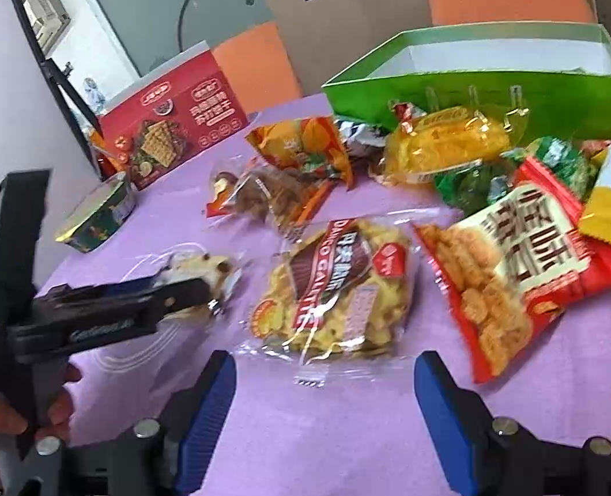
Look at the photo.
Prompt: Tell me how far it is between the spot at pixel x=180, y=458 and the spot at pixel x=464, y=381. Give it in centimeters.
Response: 12.6 centimeters

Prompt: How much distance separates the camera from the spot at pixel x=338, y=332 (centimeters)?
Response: 16.2 centimeters

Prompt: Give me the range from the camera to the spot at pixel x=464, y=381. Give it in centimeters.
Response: 14.1 centimeters

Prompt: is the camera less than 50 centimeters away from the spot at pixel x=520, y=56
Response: yep

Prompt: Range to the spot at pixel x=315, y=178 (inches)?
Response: 11.8 inches

